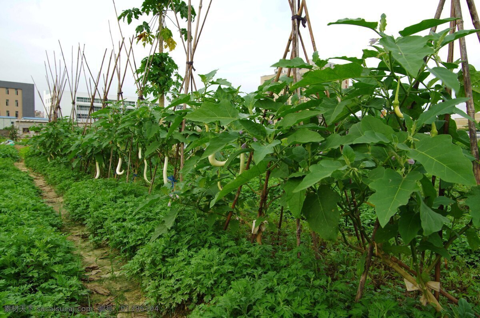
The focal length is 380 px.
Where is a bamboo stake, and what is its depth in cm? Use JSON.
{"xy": [367, 264], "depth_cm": 156.5}
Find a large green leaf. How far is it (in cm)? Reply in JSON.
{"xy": [330, 74], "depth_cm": 135.1}
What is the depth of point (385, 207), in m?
1.093
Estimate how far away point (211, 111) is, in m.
1.563
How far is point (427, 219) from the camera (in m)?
1.149
